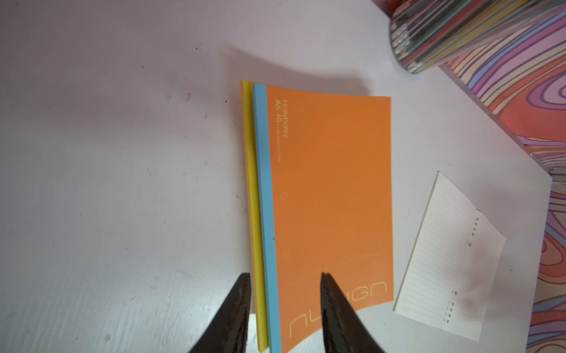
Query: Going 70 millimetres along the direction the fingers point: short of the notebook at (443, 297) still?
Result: Yes.
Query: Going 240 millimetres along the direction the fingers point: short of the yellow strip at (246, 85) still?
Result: No.
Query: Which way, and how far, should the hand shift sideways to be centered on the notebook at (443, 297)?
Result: Should be 269 millimetres right.
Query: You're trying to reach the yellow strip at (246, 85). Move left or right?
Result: Left for the yellow strip at (246, 85).
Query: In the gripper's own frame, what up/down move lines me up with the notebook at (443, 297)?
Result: For the arm to point straight at the notebook at (443, 297), its up/down shift in the gripper's own frame is 238 millimetres down.
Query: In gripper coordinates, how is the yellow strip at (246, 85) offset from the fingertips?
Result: Go 29 millimetres left, 76 millimetres up and 104 millimetres forward.
